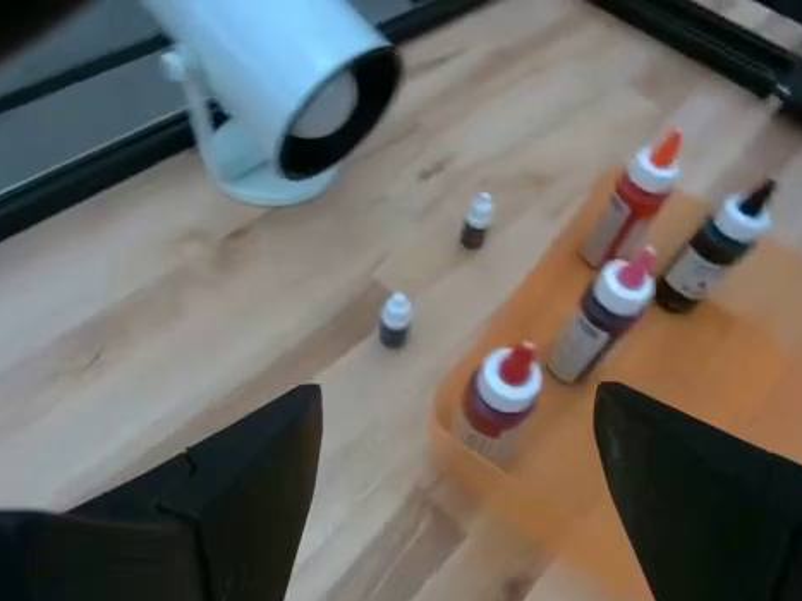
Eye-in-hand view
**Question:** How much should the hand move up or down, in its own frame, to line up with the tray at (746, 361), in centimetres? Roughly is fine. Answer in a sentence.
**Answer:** The TCP, moving up or down in the gripper's own frame to center on the tray at (746, 361), needs to go 11cm down.

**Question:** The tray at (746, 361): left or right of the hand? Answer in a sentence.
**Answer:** To line up with the tray at (746, 361), the gripper must shift right.

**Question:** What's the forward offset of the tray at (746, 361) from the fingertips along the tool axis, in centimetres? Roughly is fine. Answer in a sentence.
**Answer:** The forward offset of the tray at (746, 361) from the gripper's fingertips along the tool axis is 27cm.

